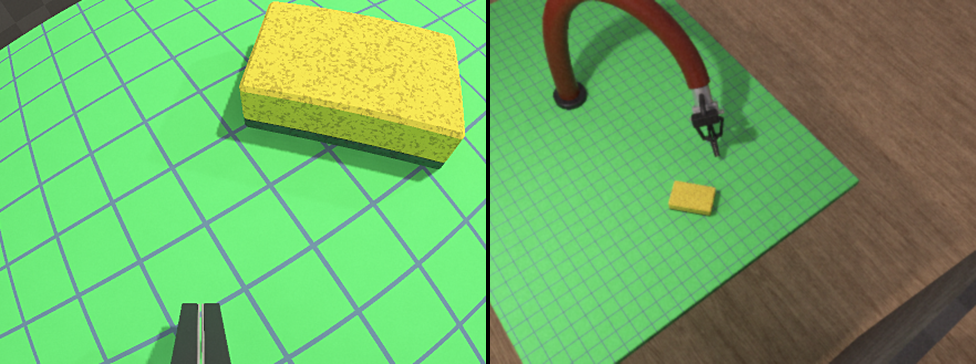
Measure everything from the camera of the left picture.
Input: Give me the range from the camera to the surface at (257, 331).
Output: 5.5 inches
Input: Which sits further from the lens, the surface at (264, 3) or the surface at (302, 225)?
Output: The surface at (264, 3)
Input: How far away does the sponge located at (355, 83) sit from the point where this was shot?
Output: 6.0 inches
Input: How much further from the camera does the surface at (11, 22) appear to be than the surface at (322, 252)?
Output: 12.6 inches
